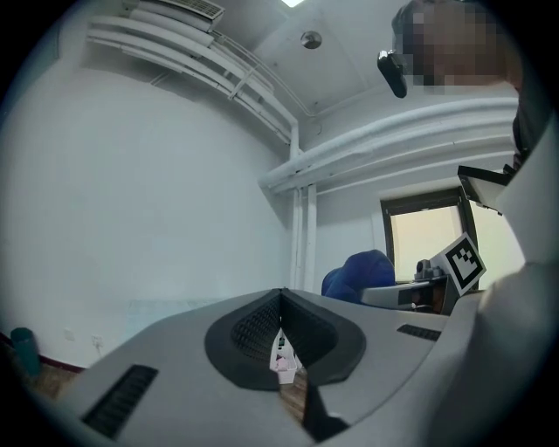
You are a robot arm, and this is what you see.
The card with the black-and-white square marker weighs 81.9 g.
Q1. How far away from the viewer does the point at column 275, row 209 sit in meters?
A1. That's 1.68 m.

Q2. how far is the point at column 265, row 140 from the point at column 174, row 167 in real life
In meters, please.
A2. The distance is about 1.30 m.

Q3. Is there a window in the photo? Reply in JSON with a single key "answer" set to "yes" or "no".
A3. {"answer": "yes"}

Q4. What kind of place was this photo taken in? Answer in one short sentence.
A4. It was taken indoors, in a room with plain white walls.

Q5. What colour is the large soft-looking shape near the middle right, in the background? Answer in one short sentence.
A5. It is dark blue.

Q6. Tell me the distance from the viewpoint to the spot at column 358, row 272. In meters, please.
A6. The camera is 0.16 m from the spot at column 358, row 272.

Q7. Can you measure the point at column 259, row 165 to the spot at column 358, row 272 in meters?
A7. The distance is about 1.67 m.

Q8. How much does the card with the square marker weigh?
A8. 81.9 g

